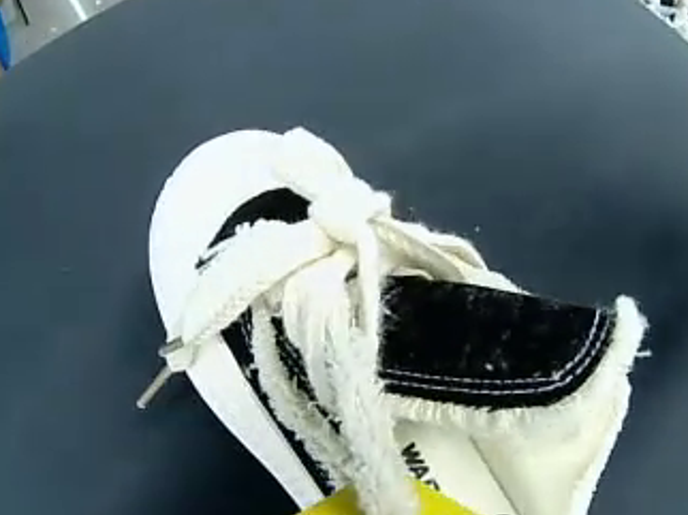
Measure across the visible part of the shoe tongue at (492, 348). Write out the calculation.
Physical size: about 3.1 cm
Endpoints: (485, 406), (500, 292)
Size in pixels = sqrt((500 - 485)^2 + (406 - 292)^2) = 115 px
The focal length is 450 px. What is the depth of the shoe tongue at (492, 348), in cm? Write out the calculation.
Distance = focal length * physical size / size in pixels = 450 * 3.1 / 115 = 12.1 cm
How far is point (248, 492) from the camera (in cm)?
19.0
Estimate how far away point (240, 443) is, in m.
0.20
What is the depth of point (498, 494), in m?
0.13
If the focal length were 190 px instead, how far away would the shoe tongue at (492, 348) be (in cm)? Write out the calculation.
Distance = focal length * physical size / size in pixels = 190 * 3.1 / 115 = 5.1 cm
